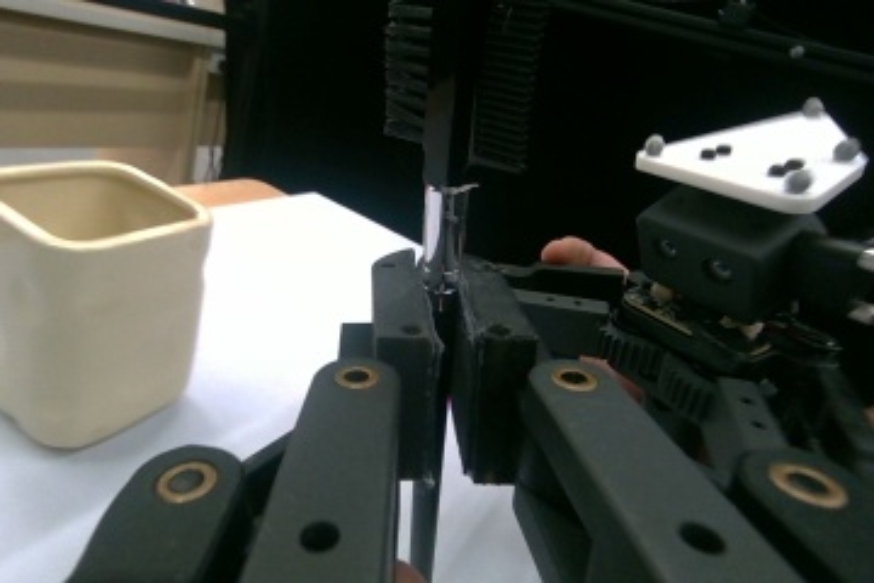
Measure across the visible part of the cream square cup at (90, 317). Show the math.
True size: about 13.4 cm
Opposite edges: (81, 161), (98, 440)
Size in the image = sqrt((98 - 81)^2 + (440 - 161)^2) = 280 px
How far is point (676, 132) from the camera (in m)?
1.004
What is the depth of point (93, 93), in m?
1.552
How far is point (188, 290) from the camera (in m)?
0.244
